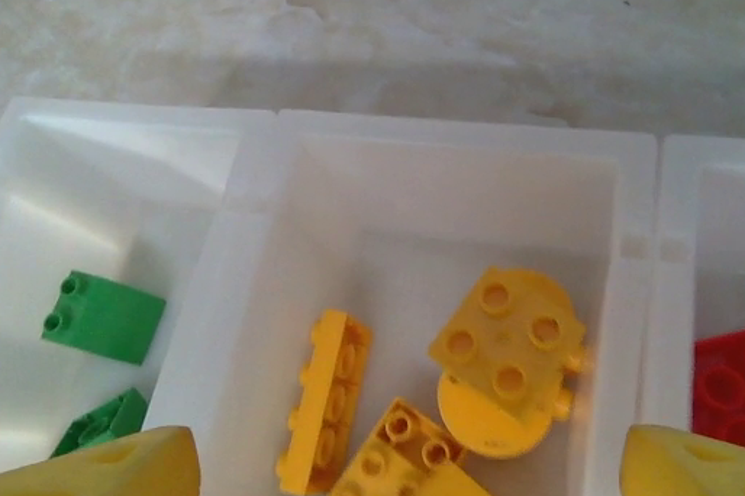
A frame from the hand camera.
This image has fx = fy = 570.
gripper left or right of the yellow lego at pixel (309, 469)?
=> right
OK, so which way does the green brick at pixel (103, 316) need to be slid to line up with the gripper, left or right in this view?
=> right
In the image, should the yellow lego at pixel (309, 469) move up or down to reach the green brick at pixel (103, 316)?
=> up
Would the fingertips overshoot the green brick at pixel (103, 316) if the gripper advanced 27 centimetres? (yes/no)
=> yes
